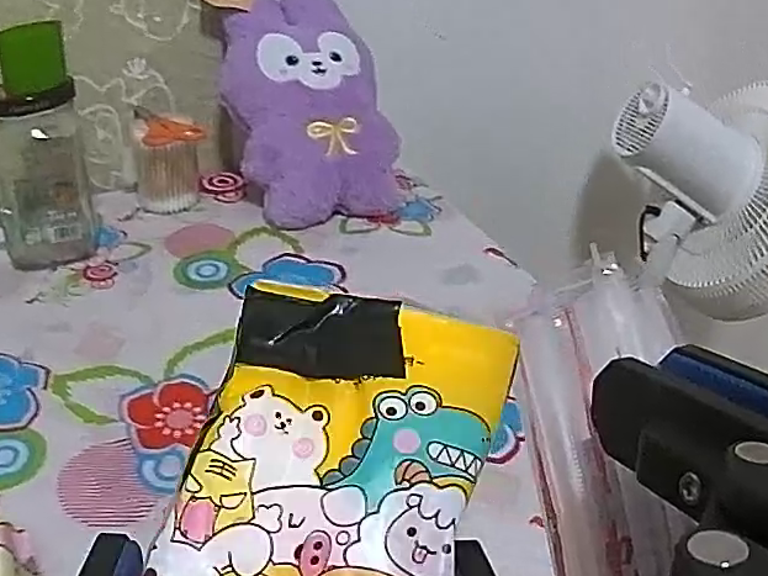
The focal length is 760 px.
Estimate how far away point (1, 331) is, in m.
0.508
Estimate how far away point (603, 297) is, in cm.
15.1
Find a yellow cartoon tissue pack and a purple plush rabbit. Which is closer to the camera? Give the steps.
Yellow cartoon tissue pack: at (297, 566), depth ~ 11.0 cm
Purple plush rabbit: at (297, 77), depth ~ 59.7 cm
Compare the depths: 11.0 < 59.7
Closer: yellow cartoon tissue pack
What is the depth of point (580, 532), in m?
0.133
